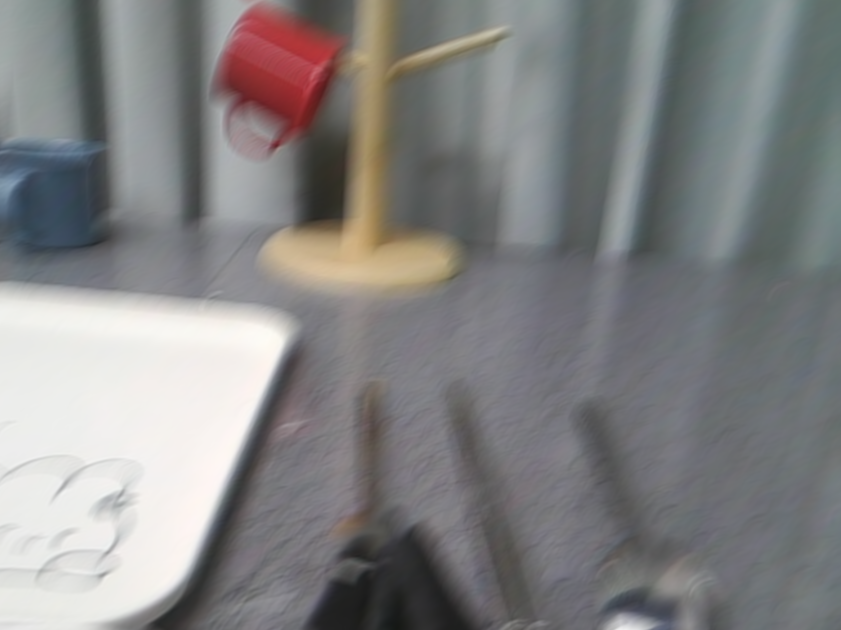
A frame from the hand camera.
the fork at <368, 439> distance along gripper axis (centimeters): 23
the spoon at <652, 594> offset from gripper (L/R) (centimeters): 9 to the right
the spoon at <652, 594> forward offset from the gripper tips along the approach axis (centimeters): 13
